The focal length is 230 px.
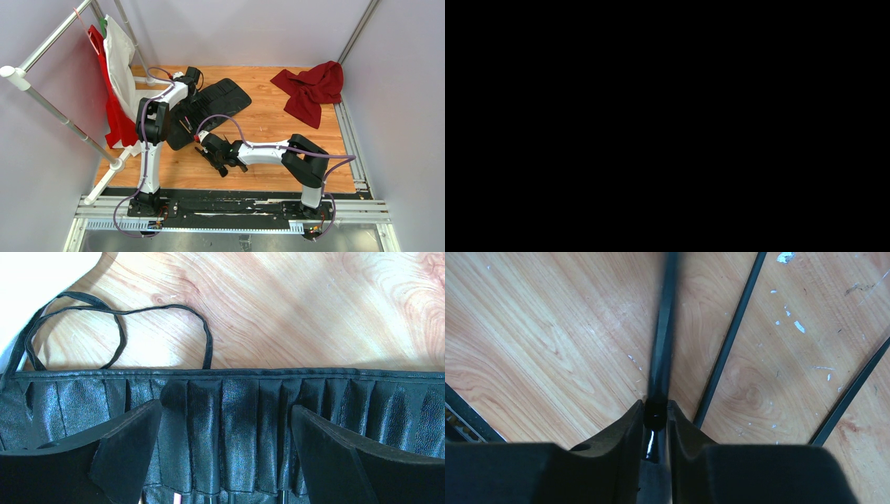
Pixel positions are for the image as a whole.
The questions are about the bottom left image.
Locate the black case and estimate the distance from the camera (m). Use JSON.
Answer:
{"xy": [237, 425], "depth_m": 0.143}

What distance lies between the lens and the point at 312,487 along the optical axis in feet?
0.363

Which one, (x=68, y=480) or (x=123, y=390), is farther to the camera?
(x=123, y=390)

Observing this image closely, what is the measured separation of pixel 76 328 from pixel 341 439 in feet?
0.549

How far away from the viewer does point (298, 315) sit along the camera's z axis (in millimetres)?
138

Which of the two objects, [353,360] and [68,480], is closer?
[68,480]

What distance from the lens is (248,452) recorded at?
145 mm

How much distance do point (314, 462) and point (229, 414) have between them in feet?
0.183

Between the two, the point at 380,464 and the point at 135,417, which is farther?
the point at 135,417

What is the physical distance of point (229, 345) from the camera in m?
0.145

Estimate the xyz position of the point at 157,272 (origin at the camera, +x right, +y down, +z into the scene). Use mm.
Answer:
(-42, -66, 137)

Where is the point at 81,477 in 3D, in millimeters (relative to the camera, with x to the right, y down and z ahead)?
(-45, 30, 69)

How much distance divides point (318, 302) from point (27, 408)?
0.195 metres

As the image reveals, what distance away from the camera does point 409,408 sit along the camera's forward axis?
0.434 feet

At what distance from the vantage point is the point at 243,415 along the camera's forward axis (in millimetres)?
142

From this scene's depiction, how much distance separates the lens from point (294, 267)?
0.431ft

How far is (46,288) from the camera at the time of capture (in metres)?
0.137

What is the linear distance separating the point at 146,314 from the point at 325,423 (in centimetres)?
12.1
